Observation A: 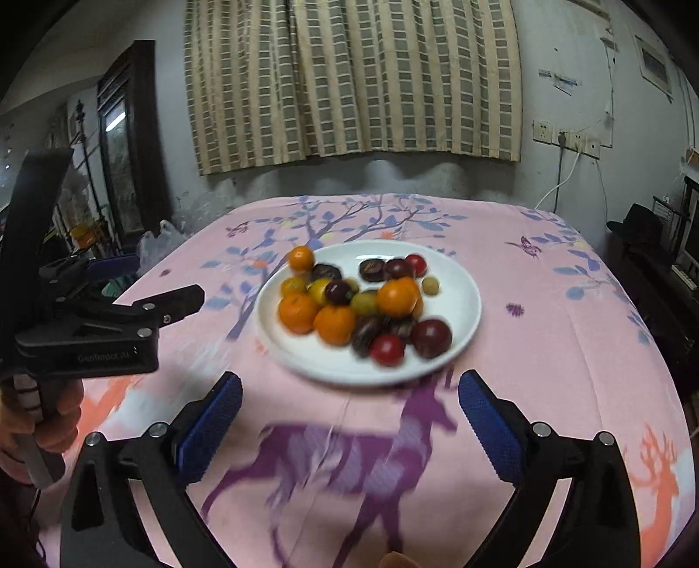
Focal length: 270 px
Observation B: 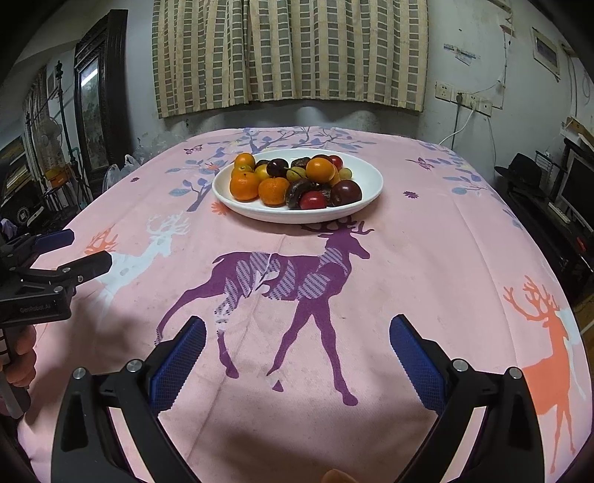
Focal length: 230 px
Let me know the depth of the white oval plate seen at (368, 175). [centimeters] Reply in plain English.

Roughly 33.9 centimetres.

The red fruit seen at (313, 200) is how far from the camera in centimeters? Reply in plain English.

About 26.3 centimetres.

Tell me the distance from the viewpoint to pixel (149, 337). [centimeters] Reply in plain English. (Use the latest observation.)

The camera is 16.2 centimetres from pixel (149, 337).

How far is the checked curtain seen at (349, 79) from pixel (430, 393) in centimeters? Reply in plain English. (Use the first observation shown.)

Straight line: 97.0 centimetres.

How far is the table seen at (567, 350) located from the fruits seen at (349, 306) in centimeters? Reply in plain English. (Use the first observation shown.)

It comes to 24.7 centimetres.

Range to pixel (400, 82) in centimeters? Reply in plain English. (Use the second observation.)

The depth is 69.5 centimetres.

